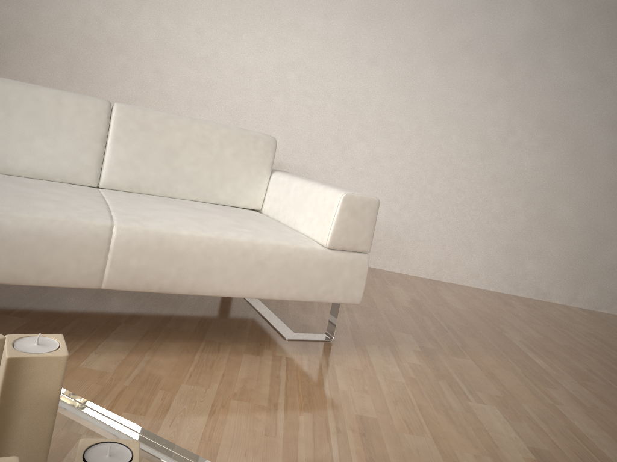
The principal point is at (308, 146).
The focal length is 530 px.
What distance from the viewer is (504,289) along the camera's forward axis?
3.67 metres

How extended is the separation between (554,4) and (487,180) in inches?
52.0

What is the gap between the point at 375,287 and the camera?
305 cm

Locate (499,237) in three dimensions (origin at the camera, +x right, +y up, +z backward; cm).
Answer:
(133, -64, -367)

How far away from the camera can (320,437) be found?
130cm

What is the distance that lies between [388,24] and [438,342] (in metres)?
2.20

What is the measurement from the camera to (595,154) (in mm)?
3695

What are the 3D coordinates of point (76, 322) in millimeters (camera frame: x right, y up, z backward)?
(-751, -569, -1710)

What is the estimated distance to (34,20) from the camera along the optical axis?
3609 mm

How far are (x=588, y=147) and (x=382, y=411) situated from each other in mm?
2905

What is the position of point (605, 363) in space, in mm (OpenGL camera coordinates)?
(1371, -1001, -2438)

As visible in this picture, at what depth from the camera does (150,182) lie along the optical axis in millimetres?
2118

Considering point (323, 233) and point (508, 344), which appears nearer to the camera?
point (323, 233)

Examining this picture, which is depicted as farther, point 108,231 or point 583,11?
point 583,11

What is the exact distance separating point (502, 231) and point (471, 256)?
0.28 metres

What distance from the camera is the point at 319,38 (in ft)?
12.0

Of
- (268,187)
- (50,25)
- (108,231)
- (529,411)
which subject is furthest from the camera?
(50,25)

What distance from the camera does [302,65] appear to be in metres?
3.65

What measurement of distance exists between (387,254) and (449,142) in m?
0.89

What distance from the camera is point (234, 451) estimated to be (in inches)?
46.0

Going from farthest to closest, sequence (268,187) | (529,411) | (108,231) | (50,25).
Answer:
1. (50,25)
2. (268,187)
3. (529,411)
4. (108,231)

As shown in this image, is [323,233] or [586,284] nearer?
[323,233]

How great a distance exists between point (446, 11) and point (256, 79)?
4.59 ft
